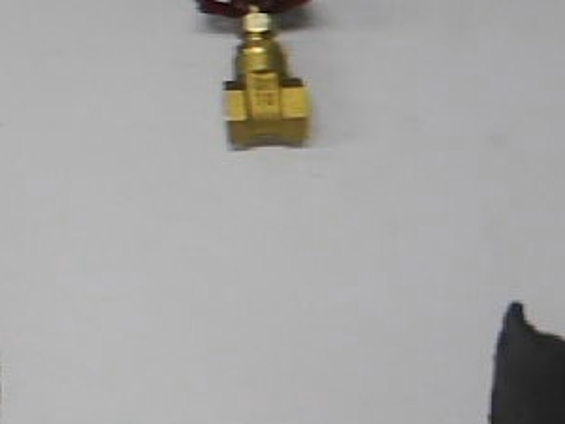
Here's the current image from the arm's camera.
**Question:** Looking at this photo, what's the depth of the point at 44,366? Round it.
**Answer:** Somewhere near 36 cm.

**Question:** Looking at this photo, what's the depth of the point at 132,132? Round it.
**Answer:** Somewhere near 39 cm.

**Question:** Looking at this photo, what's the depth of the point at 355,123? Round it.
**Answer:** Somewhere near 40 cm.

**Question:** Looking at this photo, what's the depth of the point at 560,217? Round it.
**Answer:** Somewhere near 39 cm.

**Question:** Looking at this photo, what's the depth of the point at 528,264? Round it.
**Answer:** Somewhere near 38 cm.

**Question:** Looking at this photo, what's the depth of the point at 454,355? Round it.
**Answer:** Somewhere near 37 cm.

